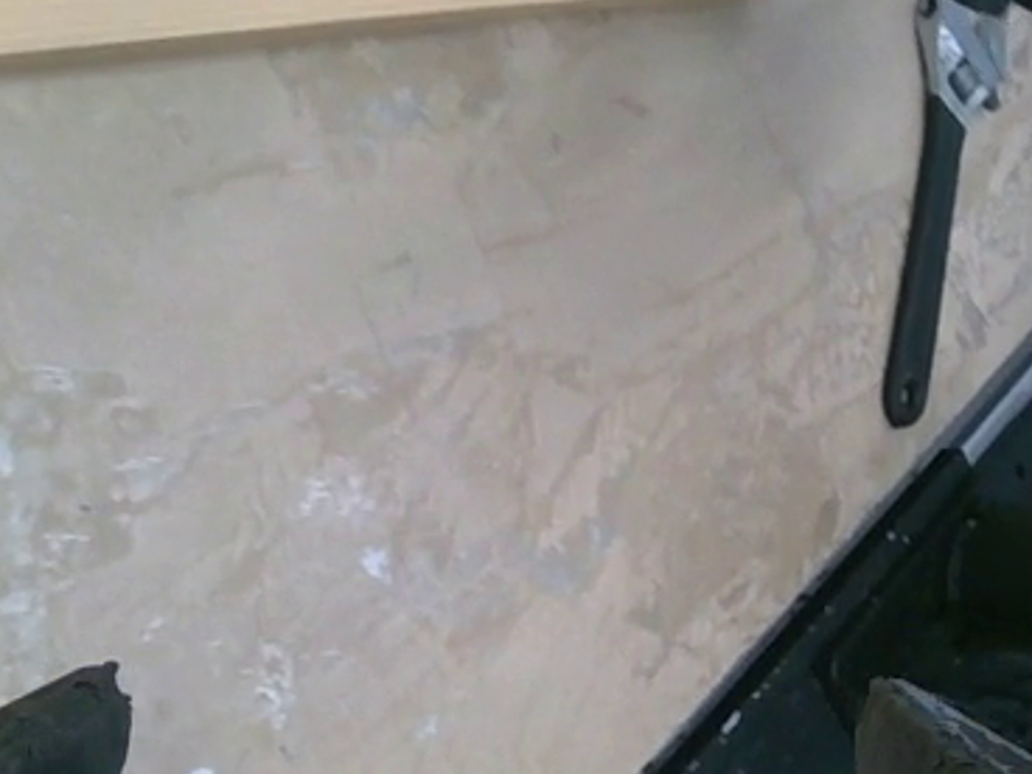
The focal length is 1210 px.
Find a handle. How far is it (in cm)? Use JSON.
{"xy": [946, 136], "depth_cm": 49.6}
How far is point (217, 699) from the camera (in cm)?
31.9
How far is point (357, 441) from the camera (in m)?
0.342
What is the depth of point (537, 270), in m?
0.378
